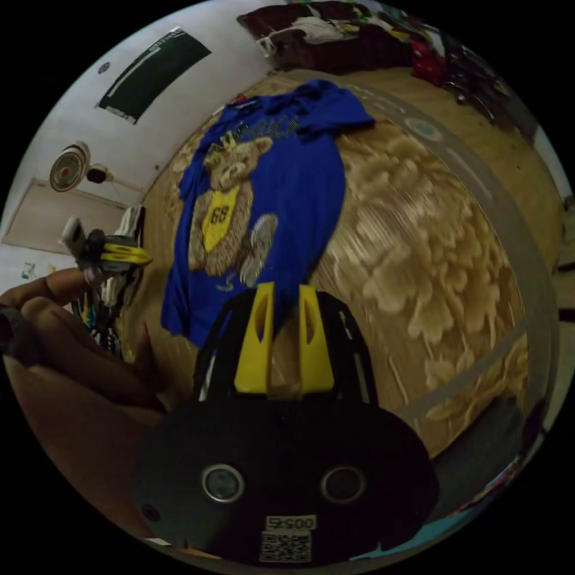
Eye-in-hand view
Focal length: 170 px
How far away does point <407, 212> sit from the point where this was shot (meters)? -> Close to 0.173 meters.
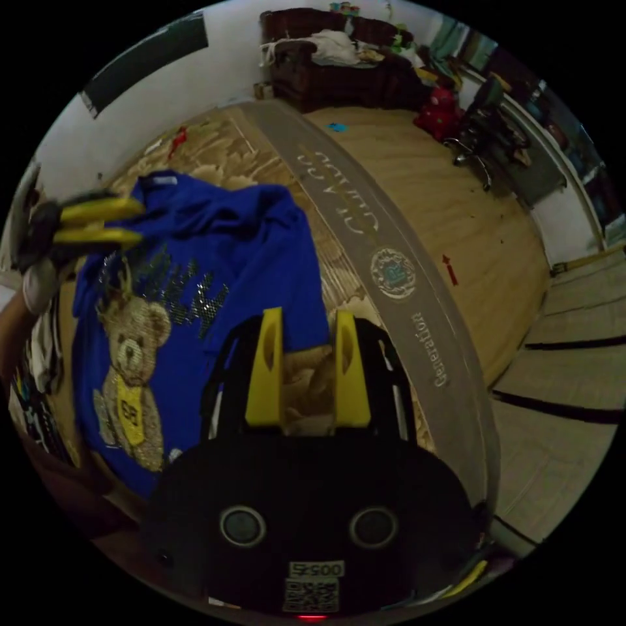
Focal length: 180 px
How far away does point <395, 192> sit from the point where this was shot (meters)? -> Close to 0.865 meters.
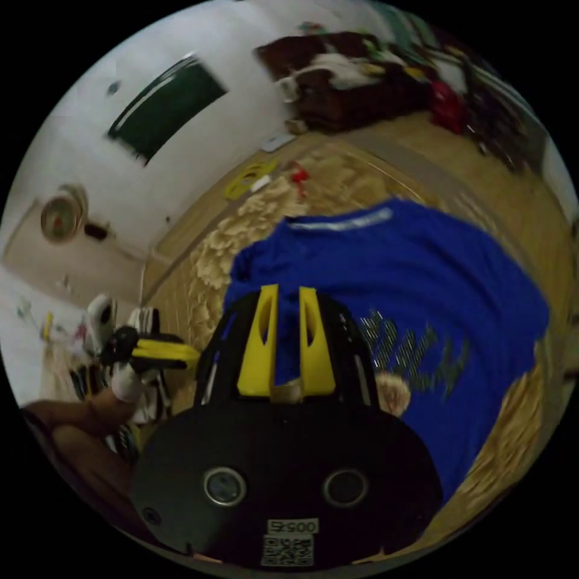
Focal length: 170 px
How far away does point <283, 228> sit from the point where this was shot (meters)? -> Close to 0.324 meters.
